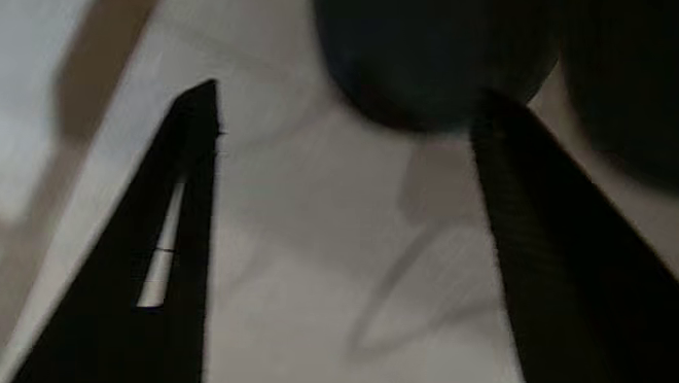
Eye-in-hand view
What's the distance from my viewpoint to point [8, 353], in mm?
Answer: 319 mm
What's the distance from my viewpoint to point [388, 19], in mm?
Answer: 195 mm
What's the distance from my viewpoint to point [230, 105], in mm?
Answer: 292 mm
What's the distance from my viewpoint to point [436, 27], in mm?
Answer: 195 mm
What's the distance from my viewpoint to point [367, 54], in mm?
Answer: 199 mm
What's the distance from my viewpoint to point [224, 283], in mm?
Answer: 312 mm
